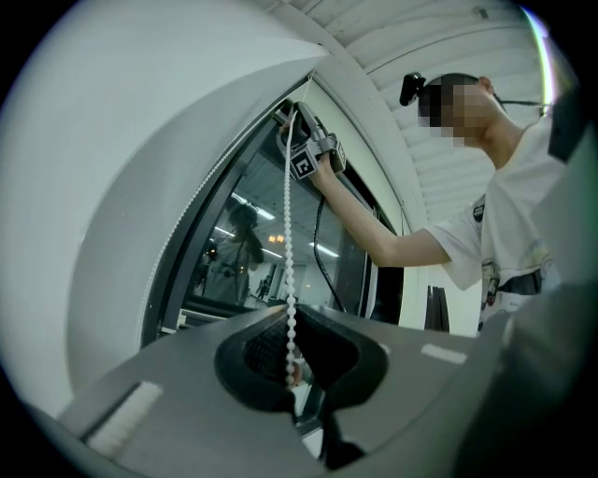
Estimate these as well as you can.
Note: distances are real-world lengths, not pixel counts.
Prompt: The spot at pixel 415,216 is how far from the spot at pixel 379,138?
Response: 143.2 cm

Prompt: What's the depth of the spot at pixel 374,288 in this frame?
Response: 69.8 cm

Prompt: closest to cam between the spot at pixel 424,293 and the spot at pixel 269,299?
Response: The spot at pixel 269,299

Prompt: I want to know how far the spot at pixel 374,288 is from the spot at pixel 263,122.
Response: 90.1 cm

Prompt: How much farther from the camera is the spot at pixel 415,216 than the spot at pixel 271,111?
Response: 139.4 cm

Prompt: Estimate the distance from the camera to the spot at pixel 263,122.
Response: 37.9 cm

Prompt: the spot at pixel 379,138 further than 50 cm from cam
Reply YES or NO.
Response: YES

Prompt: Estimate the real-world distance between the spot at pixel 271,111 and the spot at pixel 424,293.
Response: 353.7 cm

